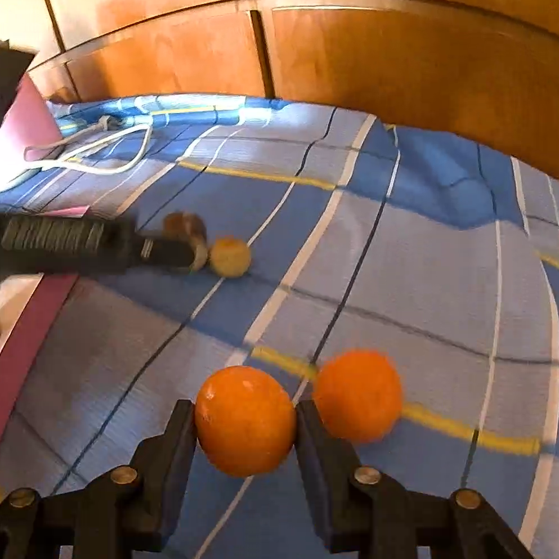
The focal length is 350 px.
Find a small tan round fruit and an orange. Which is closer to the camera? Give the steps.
Small tan round fruit: at (228, 255), depth: about 20.8 cm
Orange: at (244, 410), depth: about 10.4 cm
Depths: 10.4 < 20.8
Answer: orange
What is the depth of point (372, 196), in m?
0.247
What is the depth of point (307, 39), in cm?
29.0
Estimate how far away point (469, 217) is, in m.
0.213
